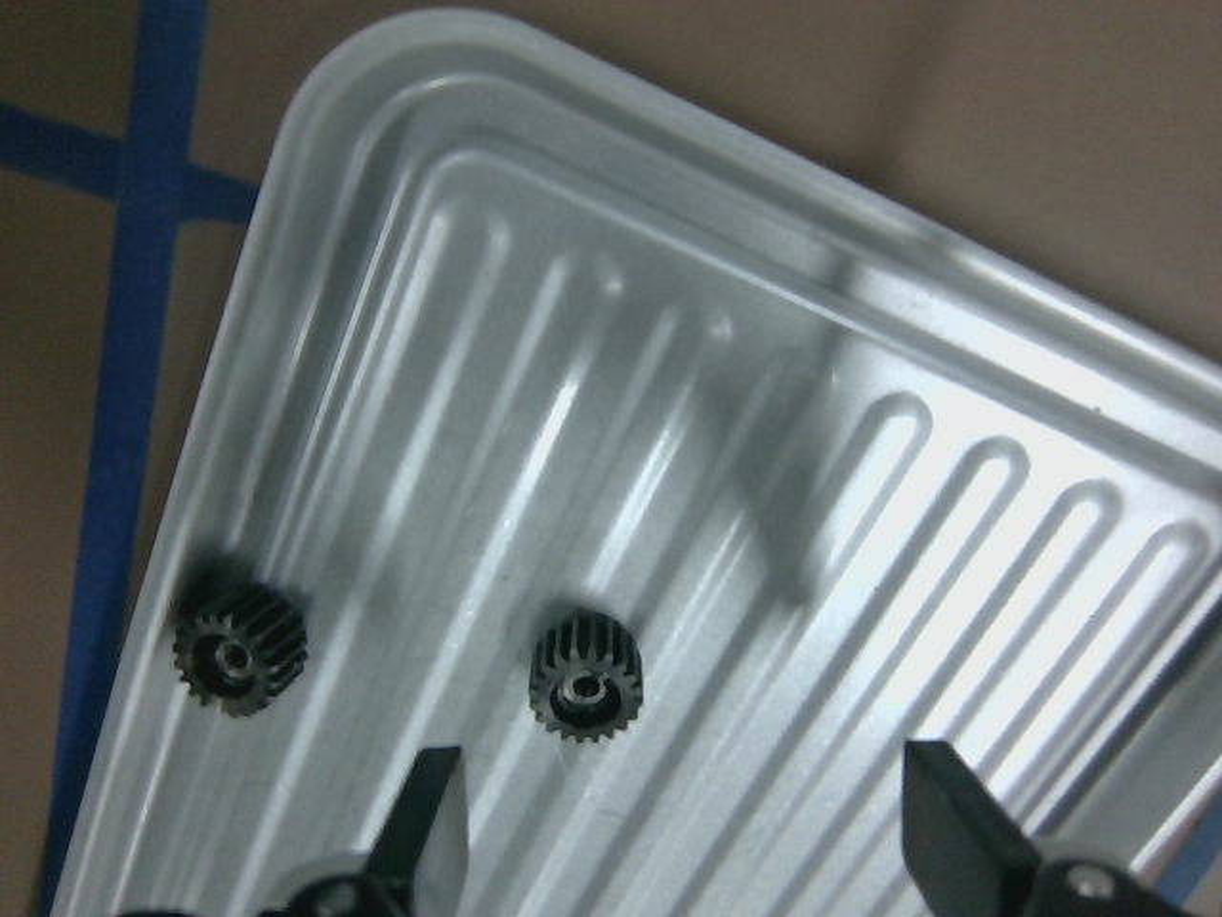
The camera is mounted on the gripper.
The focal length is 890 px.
Find the distance between the small black bearing gear at pixel (587, 686) and the camera. [cm] Roughly is fine. Write numbers in words. -> Seventeen centimetres
Quick check: width of the small black bearing gear at pixel (587, 686), in cm? Roughly is fine. Write numbers in words. -> Two centimetres
